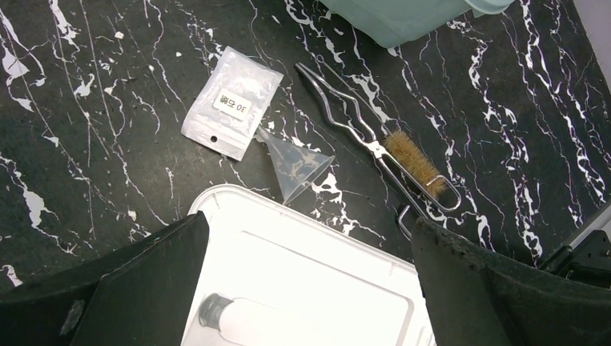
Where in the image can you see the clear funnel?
(299, 166)

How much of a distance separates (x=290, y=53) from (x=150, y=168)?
17.3 cm

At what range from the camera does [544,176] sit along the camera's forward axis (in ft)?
1.51

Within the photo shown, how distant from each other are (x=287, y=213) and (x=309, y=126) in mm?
90

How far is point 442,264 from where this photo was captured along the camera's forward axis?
11.3 centimetres

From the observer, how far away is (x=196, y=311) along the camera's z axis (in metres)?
0.29

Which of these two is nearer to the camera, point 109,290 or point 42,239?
point 109,290

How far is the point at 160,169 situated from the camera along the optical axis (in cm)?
30.0

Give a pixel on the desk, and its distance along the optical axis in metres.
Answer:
[75, 146], 0.280 metres

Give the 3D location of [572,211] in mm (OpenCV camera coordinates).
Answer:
(378, 54, 476)

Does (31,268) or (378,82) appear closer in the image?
(31,268)

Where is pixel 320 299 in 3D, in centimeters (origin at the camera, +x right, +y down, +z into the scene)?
(1.5, 12.4, 33.4)

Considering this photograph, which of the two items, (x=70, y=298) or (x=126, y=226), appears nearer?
(x=70, y=298)

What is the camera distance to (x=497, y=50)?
1.475ft

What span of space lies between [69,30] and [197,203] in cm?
17.5

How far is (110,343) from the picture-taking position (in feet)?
0.26

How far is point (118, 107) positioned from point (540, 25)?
0.55 m

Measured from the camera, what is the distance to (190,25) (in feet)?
1.05

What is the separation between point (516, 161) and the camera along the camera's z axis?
1.462ft

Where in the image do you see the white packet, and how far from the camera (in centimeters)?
(231, 114), 31.1 centimeters
